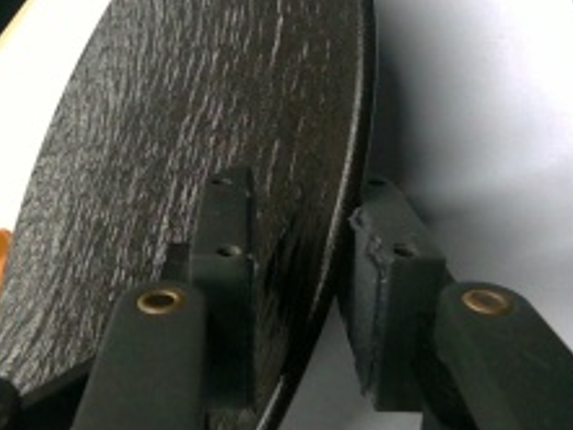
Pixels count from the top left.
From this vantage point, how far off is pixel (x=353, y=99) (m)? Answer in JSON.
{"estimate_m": 0.091}

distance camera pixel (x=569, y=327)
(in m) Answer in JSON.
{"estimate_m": 0.098}

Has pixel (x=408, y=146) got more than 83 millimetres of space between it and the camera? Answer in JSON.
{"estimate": true}

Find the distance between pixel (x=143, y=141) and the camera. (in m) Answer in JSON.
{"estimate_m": 0.187}

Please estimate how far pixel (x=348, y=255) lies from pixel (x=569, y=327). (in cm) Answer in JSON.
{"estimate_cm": 4.1}

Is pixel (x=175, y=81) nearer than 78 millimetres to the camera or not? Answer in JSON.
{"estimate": false}

